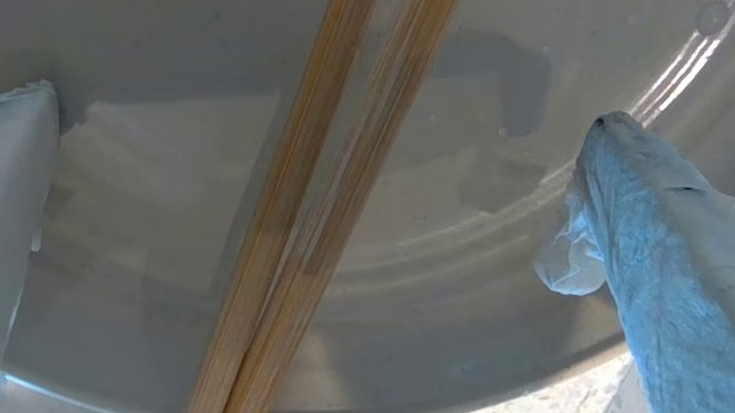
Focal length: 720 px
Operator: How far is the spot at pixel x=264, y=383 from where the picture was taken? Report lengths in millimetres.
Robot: 136 millimetres.
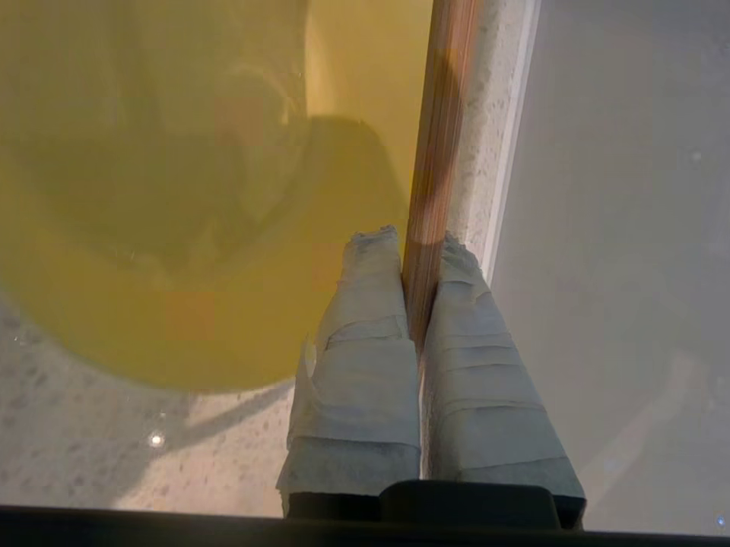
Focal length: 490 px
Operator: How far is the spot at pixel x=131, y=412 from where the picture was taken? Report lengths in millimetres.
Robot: 151 millimetres.
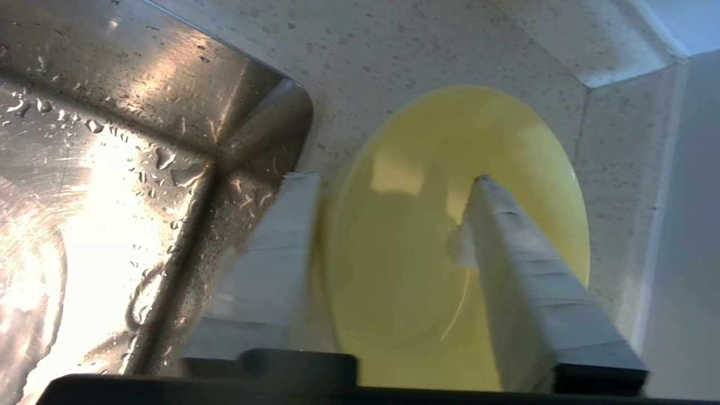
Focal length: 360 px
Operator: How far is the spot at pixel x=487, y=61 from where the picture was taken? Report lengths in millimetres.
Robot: 214 millimetres.
